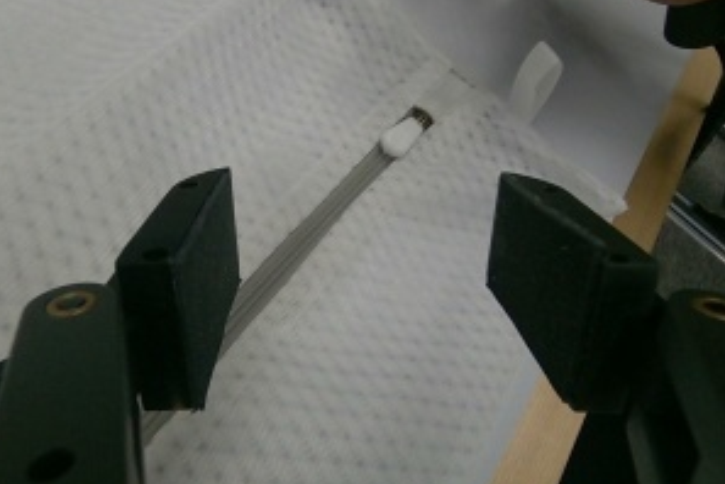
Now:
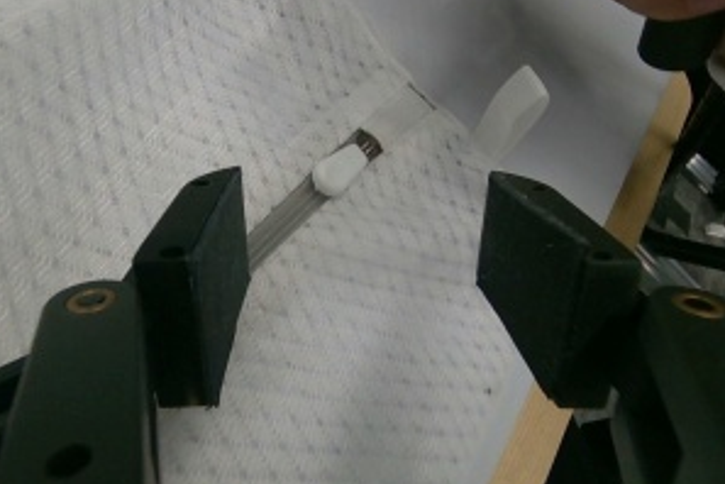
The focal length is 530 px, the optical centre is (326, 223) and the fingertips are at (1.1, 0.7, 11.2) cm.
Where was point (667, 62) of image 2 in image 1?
[690, 40]
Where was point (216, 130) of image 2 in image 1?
[307, 113]
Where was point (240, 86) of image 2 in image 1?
[320, 81]
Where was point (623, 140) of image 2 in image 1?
[651, 106]
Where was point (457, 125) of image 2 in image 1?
[493, 99]
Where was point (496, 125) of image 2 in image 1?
[524, 93]
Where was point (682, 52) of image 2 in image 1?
[701, 30]
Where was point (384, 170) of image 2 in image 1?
[436, 136]
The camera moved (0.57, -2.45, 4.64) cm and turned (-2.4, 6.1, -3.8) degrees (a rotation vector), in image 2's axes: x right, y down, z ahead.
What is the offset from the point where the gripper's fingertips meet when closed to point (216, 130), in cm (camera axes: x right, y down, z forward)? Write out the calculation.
Match in image 1: (307, 113)
Lens distortion: small
With the camera's turn undone = (307, 113) rotated by (2.4, -6.1, 3.8) degrees = (258, 86)
Disparity in y = 86 - 130 = -44 px
Pixels from centre = 86 - 223 = -137 px
Depth = (focal length × move down - pixels from centre × move ahead) / disparity = (530 × (-2.45) - (-137) × 4.64) / (-44) = (-1298.5 - (-635.68)) / (-44) = -662.82 / (-44) = 15.1 cm
Right of the camera = (x - centre x) × depth / focal length = (216 - 326) × 15.1 / 530 = -3.1 cm
Down from the camera = (y - centre y) × depth / focal length = (130 - 223) × 15.1 / 530 = -2.6 cm
From the fingertips = (right, down, depth) - fingertips = (-3.1, -2.6, 15.1) - (1.1, 0.7, 11.2) = (-4.2, -3.3, 3.9) cm
Between the fingers? no
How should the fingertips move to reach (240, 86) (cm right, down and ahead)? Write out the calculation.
Match in image 1: (320, 81)
Lens distortion: small
With the camera's turn undone = (320, 81) rotated by (2.4, -6.1, 3.8) degrees = (273, 54)
Disparity in x = 273 - 240 = 33 px
Pixels from centre = 273 - 326 = -53 px
Depth = (focal length × move right - pixels from centre × move ahead) / disparity = (530 × 0.57 - (-53) × 4.64) / 33 = (302.1 - (-245.92)) / 33 = 548.02 / 33 = 16.6 cm
Right of the camera = (x - centre x) × depth / focal length = (240 - 326) × 16.6 / 530 = -2.7 cm
Down from the camera = (y - centre y) × depth / focal length = (86 - 223) × 16.6 / 530 = -4.3 cm
From the fingertips = (right, down, depth) - fingertips = (-2.7, -4.3, 16.6) - (1.1, 0.7, 11.2) = (-3.8, -5.0, 5.4) cm
Between the fingers? no
